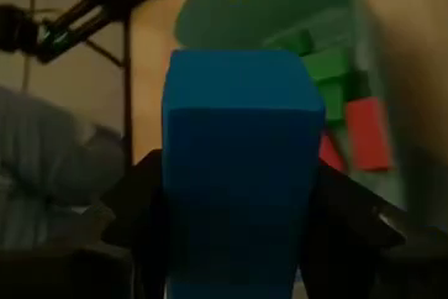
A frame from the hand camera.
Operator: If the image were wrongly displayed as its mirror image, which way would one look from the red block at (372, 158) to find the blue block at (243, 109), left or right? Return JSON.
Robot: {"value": "right"}
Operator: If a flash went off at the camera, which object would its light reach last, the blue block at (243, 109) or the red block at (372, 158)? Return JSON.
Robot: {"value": "the red block"}
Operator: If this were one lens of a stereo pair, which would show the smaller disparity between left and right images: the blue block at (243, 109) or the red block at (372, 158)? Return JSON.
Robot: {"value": "the red block"}
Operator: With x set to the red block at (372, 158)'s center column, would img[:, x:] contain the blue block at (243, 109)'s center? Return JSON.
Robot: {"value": "no"}
